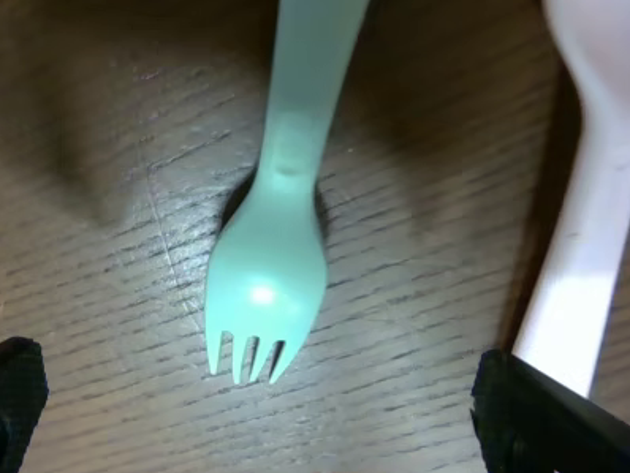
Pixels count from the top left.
Does a band rising from the image's bottom edge touch the white plastic utensil at column 624, row 105 before it touches the pale green plastic fork at column 276, row 233?
(A) yes
(B) no
(B) no

If the image were mirrored left-to-right, which side would the white plastic utensil at column 624, row 105 be on relative to the pale green plastic fork at column 276, row 233, right or left?
(A) left
(B) right
(A) left

If the white plastic utensil at column 624, row 105 had been mistakenly moved to exactly where the pale green plastic fork at column 276, row 233 is, which way would it need to go back in the image, right or left?
(A) left
(B) right
(B) right

